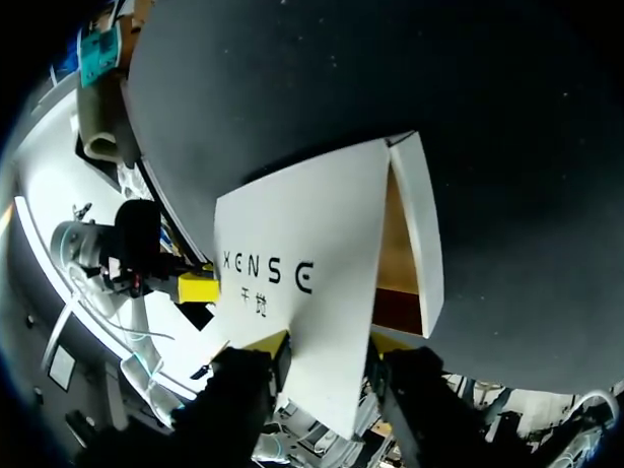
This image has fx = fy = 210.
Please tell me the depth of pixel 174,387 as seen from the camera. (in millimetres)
About 2451 millimetres.
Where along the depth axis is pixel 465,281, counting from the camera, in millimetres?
About 126 millimetres.
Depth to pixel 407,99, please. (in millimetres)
About 87 millimetres.
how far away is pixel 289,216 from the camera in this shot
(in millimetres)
About 119 millimetres.
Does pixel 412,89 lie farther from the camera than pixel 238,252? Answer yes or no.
No.
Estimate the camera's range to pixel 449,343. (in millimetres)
About 175 millimetres.
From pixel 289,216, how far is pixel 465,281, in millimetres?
About 134 millimetres.
